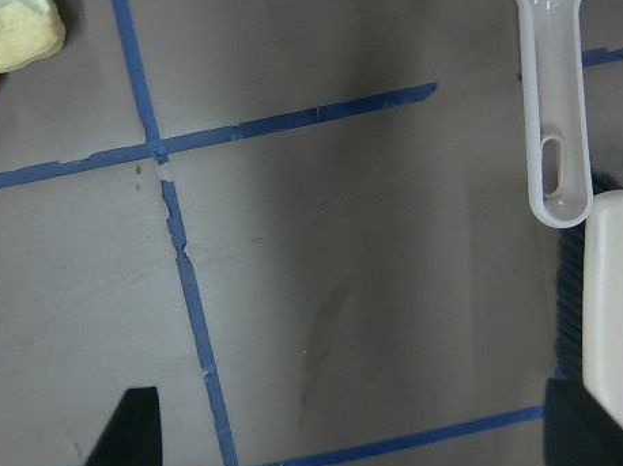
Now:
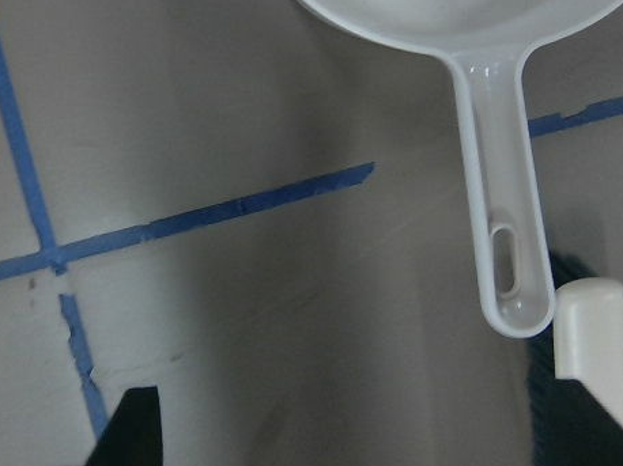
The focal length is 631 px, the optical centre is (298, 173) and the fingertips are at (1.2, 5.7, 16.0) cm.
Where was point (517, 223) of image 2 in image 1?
[565, 135]
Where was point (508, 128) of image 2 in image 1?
[564, 54]
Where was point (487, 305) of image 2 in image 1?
[535, 199]
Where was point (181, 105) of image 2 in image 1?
[271, 21]
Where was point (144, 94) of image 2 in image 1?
[239, 10]
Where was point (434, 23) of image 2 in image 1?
out of view
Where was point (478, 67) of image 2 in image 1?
out of view
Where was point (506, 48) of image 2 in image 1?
out of view
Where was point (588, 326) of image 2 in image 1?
[616, 229]
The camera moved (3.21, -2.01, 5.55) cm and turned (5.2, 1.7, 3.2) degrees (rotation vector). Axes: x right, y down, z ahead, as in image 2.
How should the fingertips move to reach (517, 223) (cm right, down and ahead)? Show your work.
Match in image 1: (565, 135)
Lens distortion: small
Without the rotation = (565, 135) rotated by (-5.2, -1.7, -3.2) degrees = (542, 178)
Shift in y = 178 - 223 = -45 px
Pixels from centre = 178 - 173 = 5 px
Depth = (focal length * move down - pixels from centre * move ahead) / shift = (631 * (-2.01) - 5 * 5.55) / (-45) = (-1268.31 - 27.75) / (-45) = -1296.06 / (-45) = 28.8 cm
Right of the camera = (x - centre x) * depth / focal length = (517 - 298) * 28.8 / 631 = 10.0 cm
Down from the camera = (y - centre y) * depth / focal length = (223 - 173) * 28.8 / 631 = 2.3 cm
Offset = (right, down, depth) - fingertips = (10.0, 2.3, 28.8) - (1.2, 5.7, 16.0) = (8.8, -3.4, 12.8) cm
Between the fingers? no
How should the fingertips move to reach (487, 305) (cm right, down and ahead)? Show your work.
Match in image 1: (535, 199)
Lens distortion: small
Without the rotation = (535, 199) rotated by (-5.2, -1.7, -3.2) degrees = (518, 243)
Shift in y = 243 - 305 = -62 px
Pixels from centre = 243 - 173 = 70 px
Depth = (focal length * move down - pixels from centre * move ahead) / shift = (631 * (-2.01) - 70 * 5.55) / (-62) = (-1268.31 - 388.5) / (-62) = -1656.81 / (-62) = 26.7 cm
Right of the camera = (x - centre x) * depth / focal length = (487 - 298) * 26.7 / 631 = 8.0 cm
Down from the camera = (y - centre y) * depth / focal length = (305 - 173) * 26.7 / 631 = 5.6 cm
Offset = (right, down, depth) - fingertips = (8.0, 5.6, 26.7) - (1.2, 5.7, 16.0) = (6.8, -0.1, 10.7) cm
Between the fingers? no
